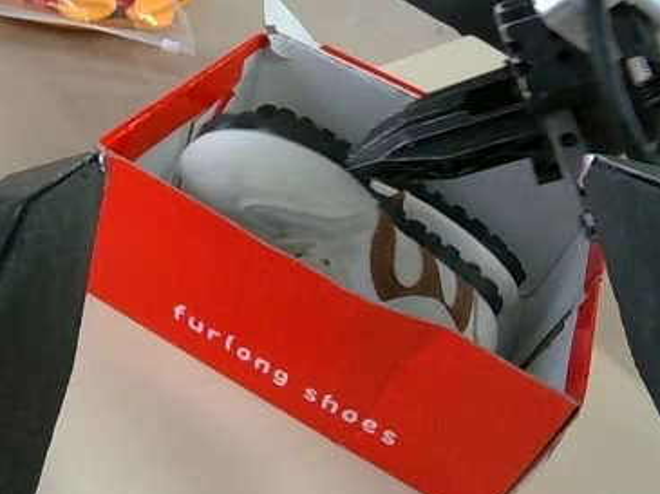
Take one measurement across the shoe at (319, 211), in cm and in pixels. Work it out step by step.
Actual span ≈ 14.1 cm
Endpoints: (191, 143), (501, 308)
Span in the image = √((501 − 191)² + (308 − 143)²) = 351 px
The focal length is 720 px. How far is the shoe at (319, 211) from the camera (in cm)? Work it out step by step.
Distance = focal length × actual span / span in the image = 720 × 14.1 / 351 = 28.9 cm
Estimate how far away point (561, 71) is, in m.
0.22
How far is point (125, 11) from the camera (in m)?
0.47
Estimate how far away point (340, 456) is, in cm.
26.7
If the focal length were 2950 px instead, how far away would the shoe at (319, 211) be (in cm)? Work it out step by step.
Distance = focal length × actual span / span in the image = 2950 × 14.1 / 351 = 118.5 cm
